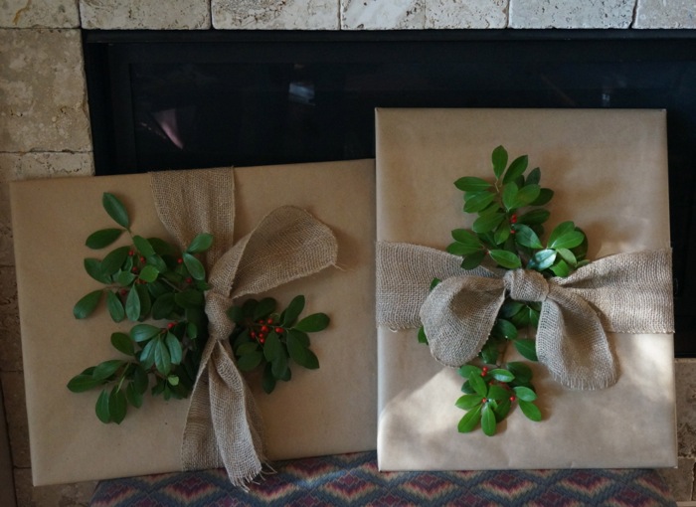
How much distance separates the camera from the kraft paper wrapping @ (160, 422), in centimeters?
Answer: Its depth is about 145.3 cm.
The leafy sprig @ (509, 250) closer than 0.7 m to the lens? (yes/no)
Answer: No
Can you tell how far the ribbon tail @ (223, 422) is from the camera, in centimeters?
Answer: About 141.5 cm from the camera.
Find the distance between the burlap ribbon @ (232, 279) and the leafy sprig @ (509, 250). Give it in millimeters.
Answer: approx 338 mm
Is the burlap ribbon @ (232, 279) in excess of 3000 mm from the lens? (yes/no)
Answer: No
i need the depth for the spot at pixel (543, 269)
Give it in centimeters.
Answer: About 141.1 cm.
